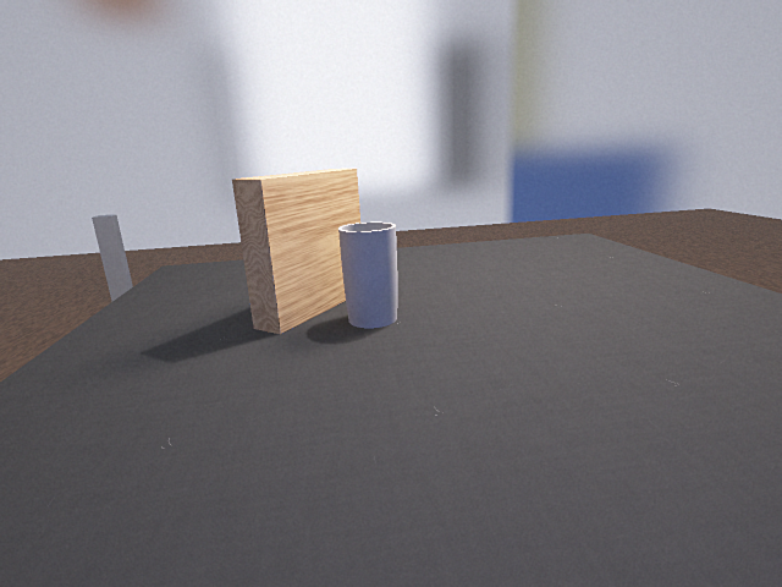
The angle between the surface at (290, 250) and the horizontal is 90 deg.
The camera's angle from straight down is 72 deg.
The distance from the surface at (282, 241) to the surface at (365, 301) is 10 cm.
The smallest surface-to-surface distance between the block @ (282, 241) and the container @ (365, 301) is 3 cm.
